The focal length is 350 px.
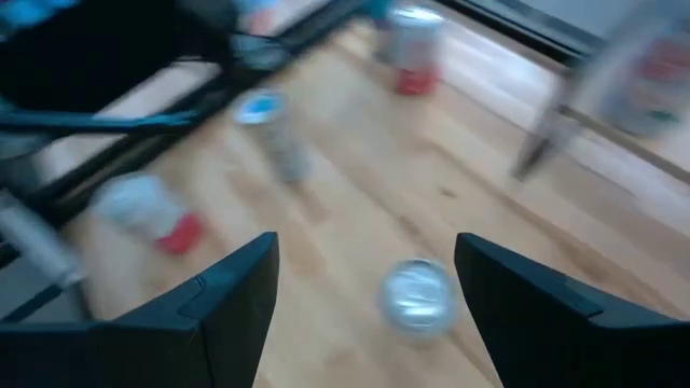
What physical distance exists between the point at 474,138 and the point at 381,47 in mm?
216

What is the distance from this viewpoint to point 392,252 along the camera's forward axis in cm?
43.0

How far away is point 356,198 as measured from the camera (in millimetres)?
474

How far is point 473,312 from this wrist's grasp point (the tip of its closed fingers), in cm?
3.2

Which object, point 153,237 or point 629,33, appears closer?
point 629,33

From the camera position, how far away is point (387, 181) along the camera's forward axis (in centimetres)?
47.8

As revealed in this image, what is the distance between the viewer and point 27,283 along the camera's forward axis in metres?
0.507

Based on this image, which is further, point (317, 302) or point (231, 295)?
point (317, 302)

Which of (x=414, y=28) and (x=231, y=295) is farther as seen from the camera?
(x=414, y=28)

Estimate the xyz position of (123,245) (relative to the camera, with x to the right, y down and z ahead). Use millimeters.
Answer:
(-321, 76, 510)

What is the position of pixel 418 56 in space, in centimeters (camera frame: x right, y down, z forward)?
(10.1, -18.3, 46.9)

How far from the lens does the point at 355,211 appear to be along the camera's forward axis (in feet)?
1.529

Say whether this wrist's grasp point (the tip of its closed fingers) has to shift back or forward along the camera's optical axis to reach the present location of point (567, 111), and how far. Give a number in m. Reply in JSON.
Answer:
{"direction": "forward", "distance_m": 0.205}

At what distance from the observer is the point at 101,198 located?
39.6cm

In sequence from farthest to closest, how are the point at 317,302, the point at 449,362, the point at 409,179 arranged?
the point at 409,179 > the point at 317,302 > the point at 449,362

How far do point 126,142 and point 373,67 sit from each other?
1.409 feet

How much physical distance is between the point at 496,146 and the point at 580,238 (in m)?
0.152

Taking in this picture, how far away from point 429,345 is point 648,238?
26.9 centimetres

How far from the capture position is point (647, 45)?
9.50 inches

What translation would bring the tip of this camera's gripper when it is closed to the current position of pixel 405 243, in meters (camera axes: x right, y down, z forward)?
(0.066, 0.042, 0.324)

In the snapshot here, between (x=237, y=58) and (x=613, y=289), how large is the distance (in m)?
0.588

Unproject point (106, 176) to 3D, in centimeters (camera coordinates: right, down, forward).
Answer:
(-38.1, -2.8, 56.0)

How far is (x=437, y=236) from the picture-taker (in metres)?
0.429

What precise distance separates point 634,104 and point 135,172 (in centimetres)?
64.2

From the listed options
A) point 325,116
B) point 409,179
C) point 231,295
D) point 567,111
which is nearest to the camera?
point 231,295

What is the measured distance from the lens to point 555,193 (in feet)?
1.399

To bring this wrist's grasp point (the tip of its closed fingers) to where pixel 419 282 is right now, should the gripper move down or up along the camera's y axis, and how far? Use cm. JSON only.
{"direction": "down", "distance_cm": 5.5}
